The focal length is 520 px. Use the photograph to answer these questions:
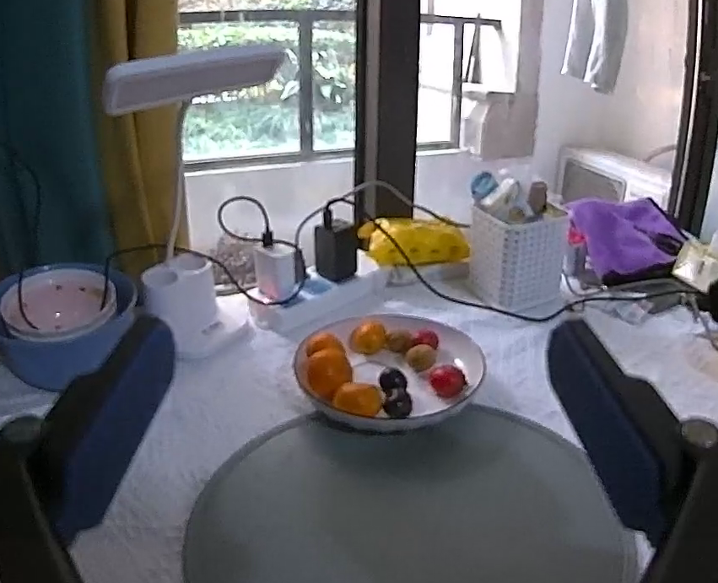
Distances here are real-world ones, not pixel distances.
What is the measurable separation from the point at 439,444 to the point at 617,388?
1.161 feet

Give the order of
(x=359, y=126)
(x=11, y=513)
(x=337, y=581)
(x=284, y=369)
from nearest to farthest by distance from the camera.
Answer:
(x=11, y=513)
(x=337, y=581)
(x=284, y=369)
(x=359, y=126)

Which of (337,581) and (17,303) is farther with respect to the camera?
(17,303)

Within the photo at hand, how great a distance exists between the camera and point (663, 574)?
0.053 metres

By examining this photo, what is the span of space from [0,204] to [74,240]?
0.111 meters

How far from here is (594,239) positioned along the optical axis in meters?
0.657

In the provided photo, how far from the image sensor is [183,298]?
0.534 m

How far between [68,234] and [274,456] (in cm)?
34.8

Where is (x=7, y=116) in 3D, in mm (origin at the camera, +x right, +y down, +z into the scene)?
(-403, -178, 465)

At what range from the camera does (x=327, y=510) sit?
360mm

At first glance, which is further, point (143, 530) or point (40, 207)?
point (40, 207)

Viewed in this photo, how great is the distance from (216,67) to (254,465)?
12.31 inches

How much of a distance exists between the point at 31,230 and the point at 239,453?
36.5 centimetres

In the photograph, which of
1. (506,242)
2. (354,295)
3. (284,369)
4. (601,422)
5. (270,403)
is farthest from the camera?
(354,295)

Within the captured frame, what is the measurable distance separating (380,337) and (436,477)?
0.179m

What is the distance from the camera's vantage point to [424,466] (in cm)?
40.0

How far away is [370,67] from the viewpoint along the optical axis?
651 millimetres

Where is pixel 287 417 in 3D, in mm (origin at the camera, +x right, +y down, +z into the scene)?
(-63, 115, 455)

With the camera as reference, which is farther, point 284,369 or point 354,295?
point 354,295

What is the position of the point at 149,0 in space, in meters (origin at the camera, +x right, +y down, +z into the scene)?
(-0.199, -0.263, 0.399)

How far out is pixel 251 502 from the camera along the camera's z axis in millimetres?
362

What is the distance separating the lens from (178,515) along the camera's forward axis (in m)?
0.342

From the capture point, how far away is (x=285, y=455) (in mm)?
409
